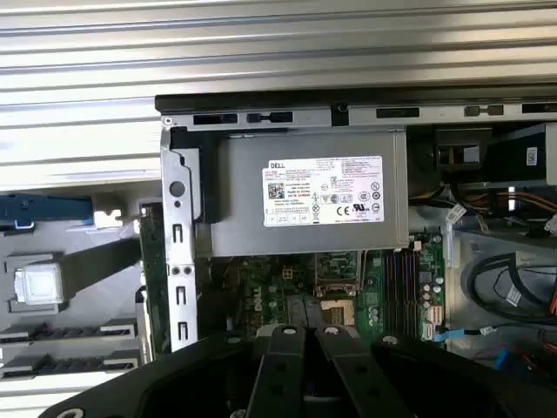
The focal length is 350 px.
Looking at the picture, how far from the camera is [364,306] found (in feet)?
1.22

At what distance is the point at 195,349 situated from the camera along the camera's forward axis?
10.3 cm

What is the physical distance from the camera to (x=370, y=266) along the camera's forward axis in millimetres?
370

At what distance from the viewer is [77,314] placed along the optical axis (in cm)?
37.4

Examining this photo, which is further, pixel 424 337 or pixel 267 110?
pixel 424 337

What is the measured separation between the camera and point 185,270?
0.684 feet

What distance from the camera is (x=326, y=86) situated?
14.62 inches

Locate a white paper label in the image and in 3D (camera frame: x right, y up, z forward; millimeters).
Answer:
(322, 191), at (28, 14, 223)

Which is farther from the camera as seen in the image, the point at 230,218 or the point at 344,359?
the point at 230,218

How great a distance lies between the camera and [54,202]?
283mm

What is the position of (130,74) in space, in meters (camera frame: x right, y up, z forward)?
(-0.161, 0.150, 0.370)

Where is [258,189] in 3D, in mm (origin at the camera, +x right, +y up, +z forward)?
(-13, 15, 222)

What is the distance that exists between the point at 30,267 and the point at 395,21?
408mm

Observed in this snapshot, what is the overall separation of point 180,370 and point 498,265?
38.8cm

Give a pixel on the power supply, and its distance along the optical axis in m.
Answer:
[239, 200], 0.222 m

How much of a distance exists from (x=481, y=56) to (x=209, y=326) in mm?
388

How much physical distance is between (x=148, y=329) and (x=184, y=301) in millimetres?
121

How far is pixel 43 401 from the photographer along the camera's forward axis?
0.39m

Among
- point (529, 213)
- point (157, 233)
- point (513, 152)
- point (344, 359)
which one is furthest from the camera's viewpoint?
point (529, 213)
